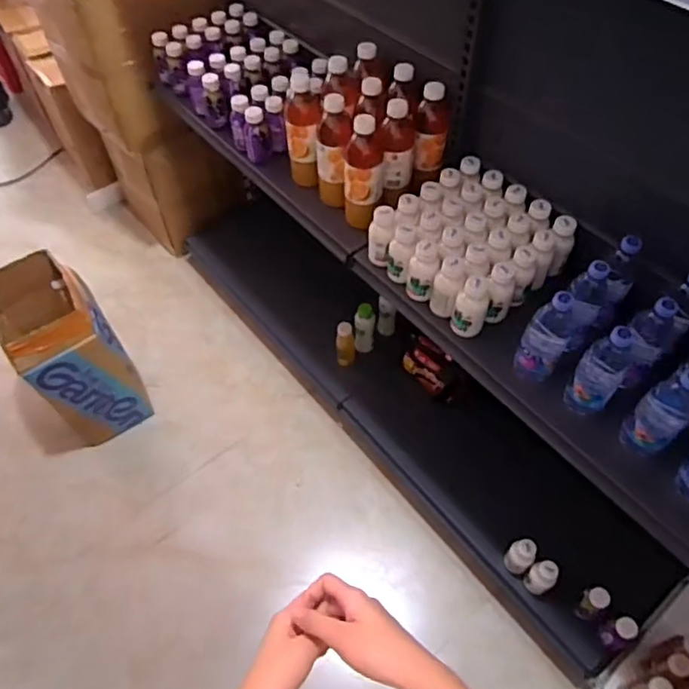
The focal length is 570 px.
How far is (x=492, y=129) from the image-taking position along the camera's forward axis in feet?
3.914

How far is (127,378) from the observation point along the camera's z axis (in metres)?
1.693

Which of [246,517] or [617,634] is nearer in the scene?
[617,634]

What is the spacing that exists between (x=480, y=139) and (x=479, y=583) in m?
1.151

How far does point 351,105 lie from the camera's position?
47.53 inches

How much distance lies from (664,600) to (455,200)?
3.768 feet

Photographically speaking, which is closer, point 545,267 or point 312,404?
point 545,267

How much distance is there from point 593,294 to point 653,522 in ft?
1.294

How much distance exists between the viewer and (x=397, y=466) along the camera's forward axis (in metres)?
1.685

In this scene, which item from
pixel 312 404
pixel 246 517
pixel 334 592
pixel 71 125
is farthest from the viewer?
pixel 71 125

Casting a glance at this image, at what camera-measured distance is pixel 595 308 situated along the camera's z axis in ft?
3.301

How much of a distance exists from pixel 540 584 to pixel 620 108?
1.051 m

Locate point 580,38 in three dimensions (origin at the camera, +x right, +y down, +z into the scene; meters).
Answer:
(0.424, -0.550, 1.026)

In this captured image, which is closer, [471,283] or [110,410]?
[471,283]

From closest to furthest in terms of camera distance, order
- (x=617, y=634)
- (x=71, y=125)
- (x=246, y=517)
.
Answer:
(x=617, y=634) < (x=246, y=517) < (x=71, y=125)

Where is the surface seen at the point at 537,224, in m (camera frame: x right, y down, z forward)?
(0.378, -0.235, 1.115)

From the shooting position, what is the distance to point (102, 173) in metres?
2.327

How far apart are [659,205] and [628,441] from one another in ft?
1.443

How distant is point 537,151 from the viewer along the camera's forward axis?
3.860 ft

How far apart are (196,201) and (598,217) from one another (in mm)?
1524

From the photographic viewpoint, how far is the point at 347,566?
160.0 centimetres

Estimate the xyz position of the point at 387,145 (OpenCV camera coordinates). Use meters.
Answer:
(0.087, -0.405, 1.165)

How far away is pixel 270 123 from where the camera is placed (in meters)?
1.353
